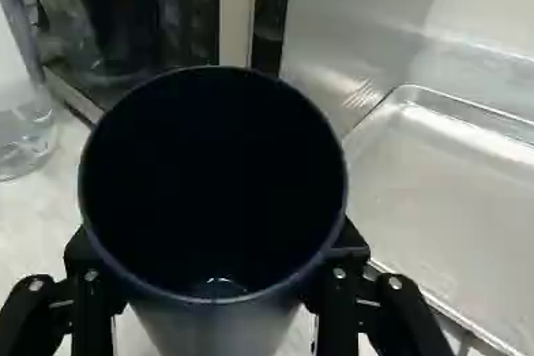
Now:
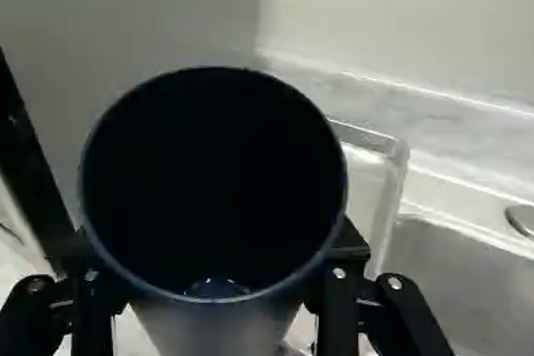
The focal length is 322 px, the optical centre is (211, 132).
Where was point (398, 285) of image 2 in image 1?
on the gripper
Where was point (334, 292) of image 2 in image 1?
on the gripper
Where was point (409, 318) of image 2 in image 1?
on the gripper
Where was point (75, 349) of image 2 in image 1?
on the gripper
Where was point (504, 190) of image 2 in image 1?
out of view
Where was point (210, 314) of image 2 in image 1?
on the gripper
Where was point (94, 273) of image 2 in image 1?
on the gripper
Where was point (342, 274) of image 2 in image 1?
on the gripper
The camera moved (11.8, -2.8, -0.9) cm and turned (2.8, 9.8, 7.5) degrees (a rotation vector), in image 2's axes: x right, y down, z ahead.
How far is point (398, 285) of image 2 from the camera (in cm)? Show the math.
In image 1: it moves with the camera, so can't triangulate
Estimated depth ≈ 11.7 cm
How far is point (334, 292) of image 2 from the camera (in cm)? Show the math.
In image 1: it moves with the camera, so can't triangulate
Estimated depth ≈ 11.4 cm
